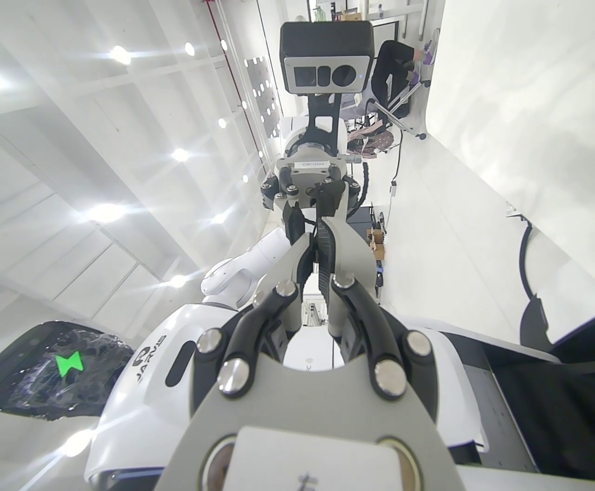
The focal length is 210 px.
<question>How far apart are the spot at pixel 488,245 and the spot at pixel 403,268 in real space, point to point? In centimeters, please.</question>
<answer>199.8</answer>
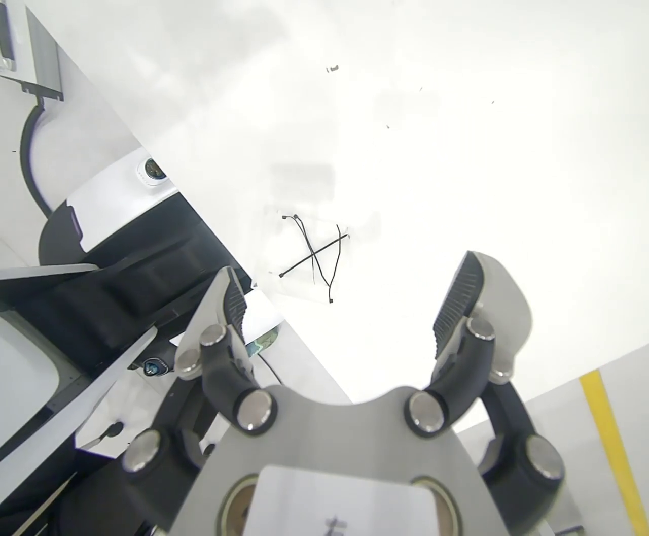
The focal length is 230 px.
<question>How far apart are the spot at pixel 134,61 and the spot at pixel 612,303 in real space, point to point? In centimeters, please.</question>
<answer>62.7</answer>
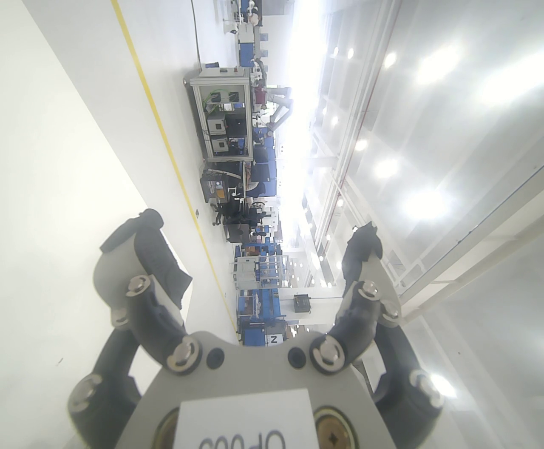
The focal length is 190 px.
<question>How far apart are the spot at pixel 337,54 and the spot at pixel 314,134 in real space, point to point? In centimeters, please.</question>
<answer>227.6</answer>
